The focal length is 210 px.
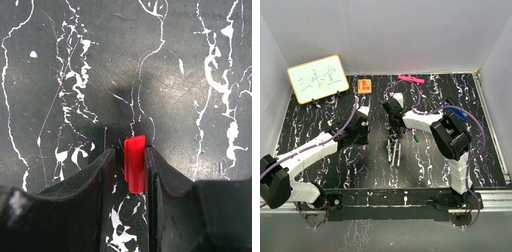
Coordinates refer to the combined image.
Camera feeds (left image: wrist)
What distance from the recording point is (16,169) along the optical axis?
15.9 centimetres

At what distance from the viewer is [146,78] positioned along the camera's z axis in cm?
14.4

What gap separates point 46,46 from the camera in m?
0.144

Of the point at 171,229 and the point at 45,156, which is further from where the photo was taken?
the point at 45,156

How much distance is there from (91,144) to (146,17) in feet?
0.315

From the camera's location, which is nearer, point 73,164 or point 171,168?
point 171,168

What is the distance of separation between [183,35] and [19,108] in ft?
0.413

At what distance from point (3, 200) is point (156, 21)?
0.456ft

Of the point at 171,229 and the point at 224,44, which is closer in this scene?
the point at 171,229

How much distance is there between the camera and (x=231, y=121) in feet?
0.477

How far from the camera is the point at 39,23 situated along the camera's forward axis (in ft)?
0.468

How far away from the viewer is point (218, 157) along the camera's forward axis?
0.492ft

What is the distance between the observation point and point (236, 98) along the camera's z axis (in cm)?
14.3

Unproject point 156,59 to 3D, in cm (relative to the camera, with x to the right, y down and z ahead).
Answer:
(2.1, -4.6, 14.2)

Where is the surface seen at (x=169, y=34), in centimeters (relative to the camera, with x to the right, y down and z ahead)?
(3.0, -6.2, 13.9)

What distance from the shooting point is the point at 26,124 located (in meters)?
0.154
